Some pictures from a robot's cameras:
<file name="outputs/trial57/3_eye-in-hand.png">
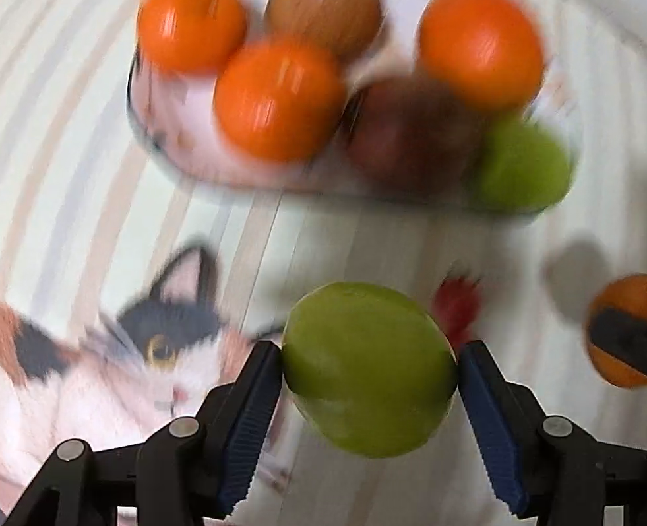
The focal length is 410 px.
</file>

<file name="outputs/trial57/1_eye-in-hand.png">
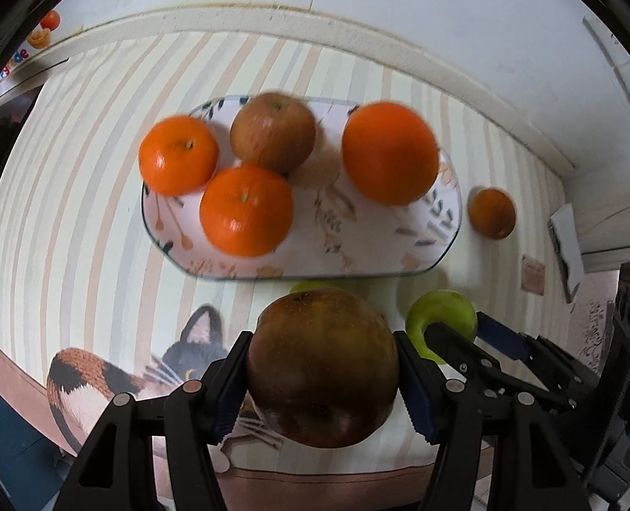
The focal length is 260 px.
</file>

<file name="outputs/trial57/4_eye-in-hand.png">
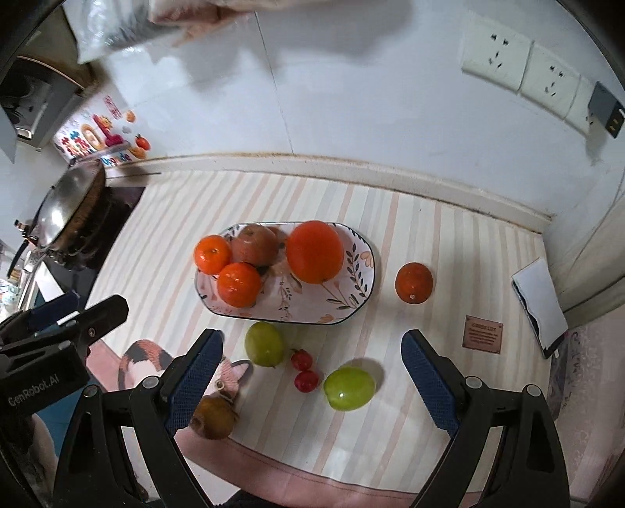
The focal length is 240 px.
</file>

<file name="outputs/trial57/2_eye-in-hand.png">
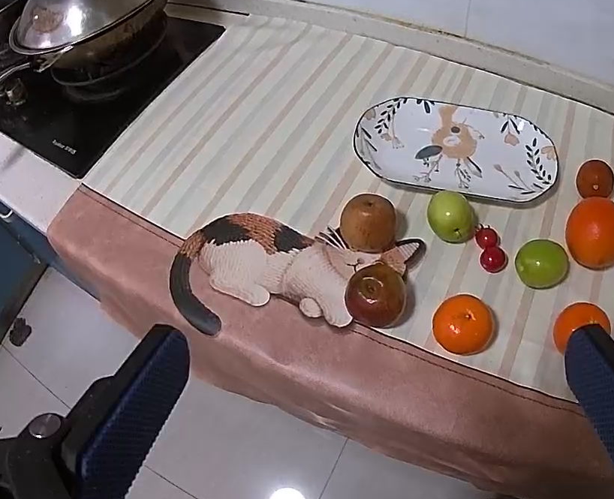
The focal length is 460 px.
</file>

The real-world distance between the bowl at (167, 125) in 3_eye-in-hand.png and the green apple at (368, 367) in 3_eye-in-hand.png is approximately 16.4 cm.
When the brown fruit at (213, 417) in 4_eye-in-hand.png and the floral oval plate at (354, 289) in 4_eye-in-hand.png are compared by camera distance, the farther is the floral oval plate.
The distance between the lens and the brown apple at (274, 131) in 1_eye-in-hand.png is 15.2 cm.
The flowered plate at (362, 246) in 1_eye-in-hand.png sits 21.1 cm from the camera.
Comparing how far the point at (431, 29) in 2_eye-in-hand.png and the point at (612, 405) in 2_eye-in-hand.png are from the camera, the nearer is the point at (612, 405) in 2_eye-in-hand.png.
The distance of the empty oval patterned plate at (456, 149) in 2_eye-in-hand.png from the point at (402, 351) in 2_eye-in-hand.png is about 29.0 cm.
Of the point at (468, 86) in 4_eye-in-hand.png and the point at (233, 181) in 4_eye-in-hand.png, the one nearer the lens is the point at (468, 86) in 4_eye-in-hand.png.
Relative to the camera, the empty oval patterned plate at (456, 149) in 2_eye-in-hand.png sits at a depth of 59.1 cm.
